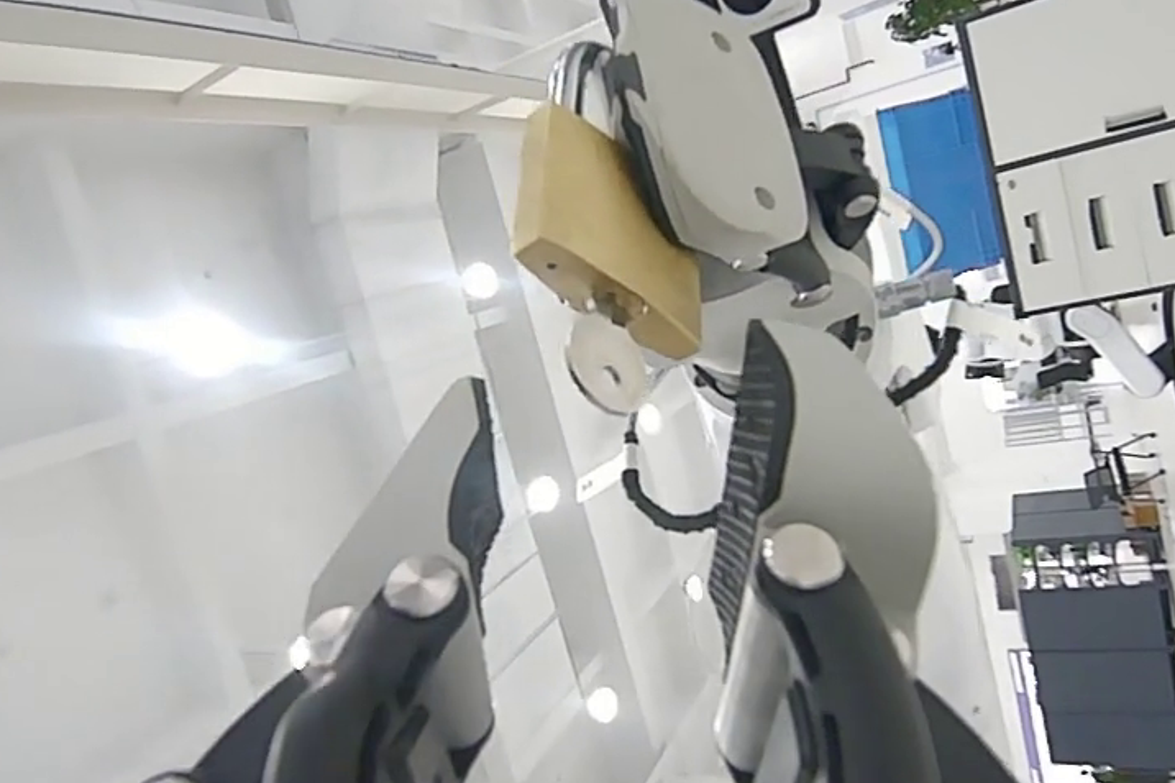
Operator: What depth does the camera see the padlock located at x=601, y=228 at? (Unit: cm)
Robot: From the viewpoint of this photo, the padlock located at x=601, y=228 is 13.7 cm away.
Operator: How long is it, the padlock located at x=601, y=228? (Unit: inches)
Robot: The longest side of the padlock located at x=601, y=228 is approximately 1.9 in.
